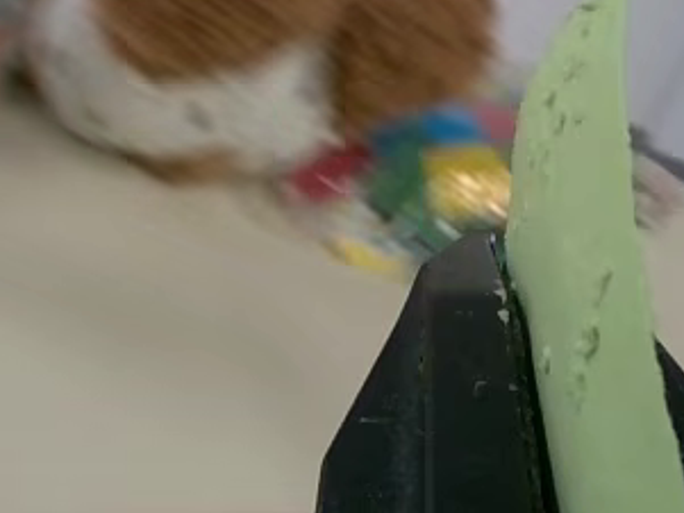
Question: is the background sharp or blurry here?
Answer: Blurry, looks like motion blur.

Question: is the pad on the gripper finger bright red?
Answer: No, it's pale green.

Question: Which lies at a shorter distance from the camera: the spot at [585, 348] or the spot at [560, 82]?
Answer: the spot at [585, 348]

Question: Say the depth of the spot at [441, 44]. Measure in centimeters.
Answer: 36.9 cm

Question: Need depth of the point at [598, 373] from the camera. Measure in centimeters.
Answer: 6.2 cm

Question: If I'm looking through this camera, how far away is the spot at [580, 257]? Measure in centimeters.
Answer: 6.8 cm

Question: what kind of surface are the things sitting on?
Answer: They're on a plain, light beige surface.

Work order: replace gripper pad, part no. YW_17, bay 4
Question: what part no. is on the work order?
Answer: The part number on the work order is YW_17.

